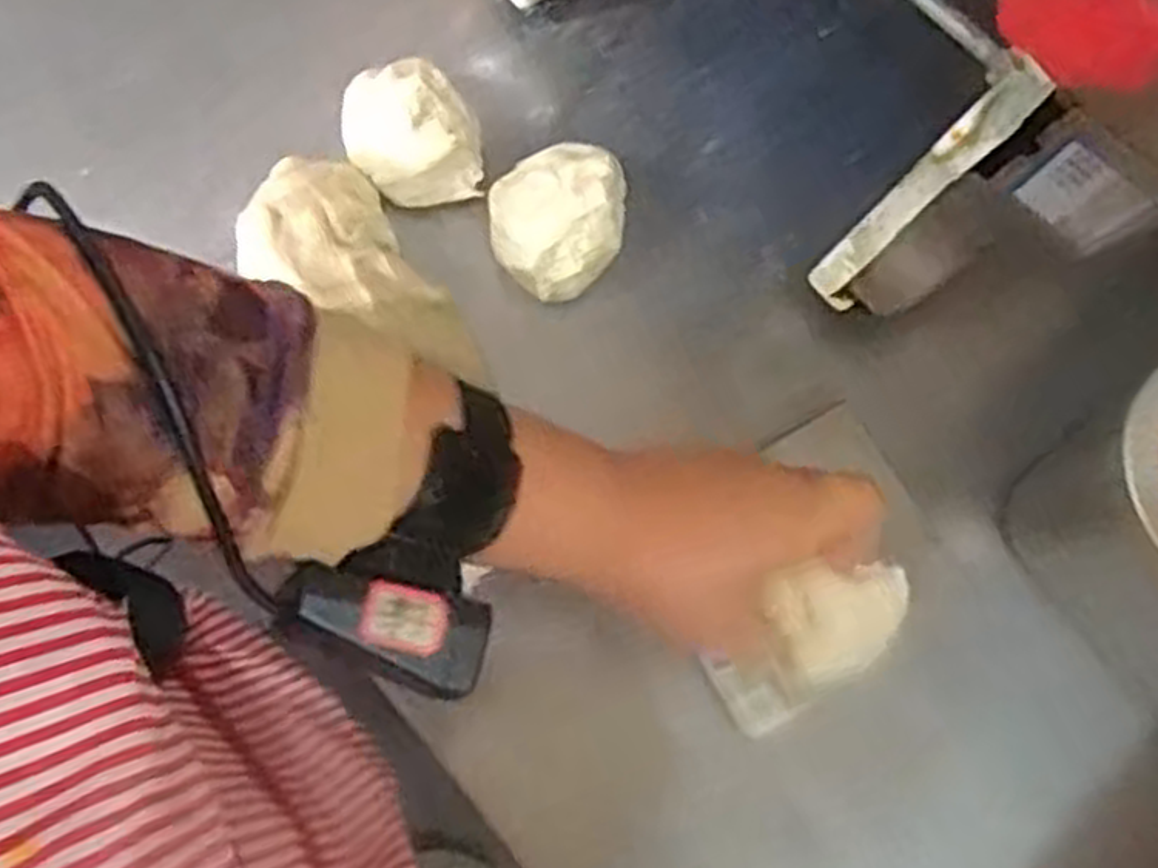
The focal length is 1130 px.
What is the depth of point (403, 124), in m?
0.545
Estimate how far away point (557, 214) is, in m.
0.520
